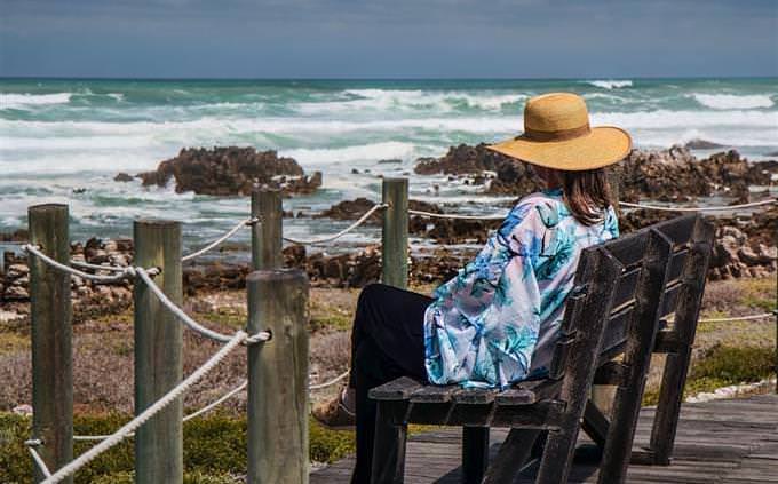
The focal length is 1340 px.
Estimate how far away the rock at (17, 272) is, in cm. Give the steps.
Endpoints: (4, 275), (29, 268)
True size ≈ 33.6 cm
Size in pixels = √((29 - 4)² + (275 - 268)²) = 26 px
Distance = focal length × true size / size in pixels = 1340 × 33.6 / 26 = 1731.7 cm
